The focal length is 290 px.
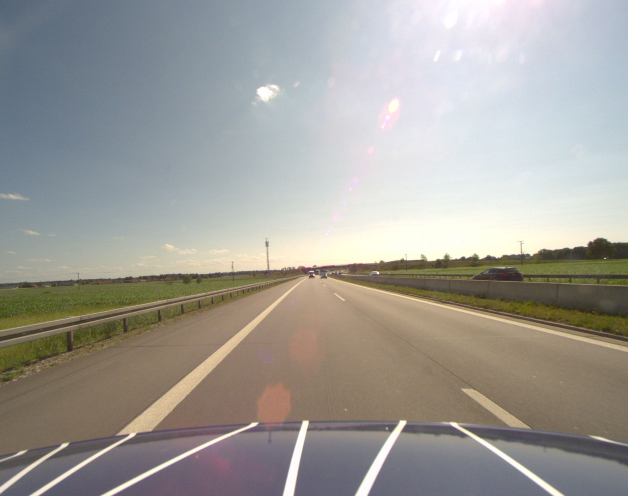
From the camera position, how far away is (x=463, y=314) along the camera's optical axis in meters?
10.3

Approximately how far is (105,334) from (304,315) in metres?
11.5

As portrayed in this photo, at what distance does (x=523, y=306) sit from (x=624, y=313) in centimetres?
270

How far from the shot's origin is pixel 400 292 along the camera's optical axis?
20.9 metres

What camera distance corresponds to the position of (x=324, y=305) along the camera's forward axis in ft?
46.8

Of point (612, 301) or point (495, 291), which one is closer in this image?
point (612, 301)

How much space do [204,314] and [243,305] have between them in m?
3.10

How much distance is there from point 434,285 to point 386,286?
28.4 feet

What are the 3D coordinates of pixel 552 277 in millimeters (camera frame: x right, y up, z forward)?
(14923, -1917, 18420)

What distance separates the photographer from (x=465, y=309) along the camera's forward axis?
11.8 metres

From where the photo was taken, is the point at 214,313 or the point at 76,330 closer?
the point at 76,330

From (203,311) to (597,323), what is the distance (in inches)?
545

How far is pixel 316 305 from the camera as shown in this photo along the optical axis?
1444 centimetres

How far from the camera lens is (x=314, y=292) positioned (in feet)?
80.5

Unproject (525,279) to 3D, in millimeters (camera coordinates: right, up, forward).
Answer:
(14049, -2165, 19507)

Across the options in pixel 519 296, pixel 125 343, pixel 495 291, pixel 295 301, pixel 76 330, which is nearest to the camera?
pixel 76 330

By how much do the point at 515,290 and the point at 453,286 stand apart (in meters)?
4.81

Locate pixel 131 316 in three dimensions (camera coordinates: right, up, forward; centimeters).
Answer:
(-536, -201, 813)

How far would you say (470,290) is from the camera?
14223mm

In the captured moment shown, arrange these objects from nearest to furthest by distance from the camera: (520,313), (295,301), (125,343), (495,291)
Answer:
(125,343)
(520,313)
(495,291)
(295,301)

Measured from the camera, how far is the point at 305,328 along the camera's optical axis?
8.44 meters

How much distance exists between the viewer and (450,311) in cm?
1122

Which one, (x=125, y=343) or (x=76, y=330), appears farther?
(x=125, y=343)
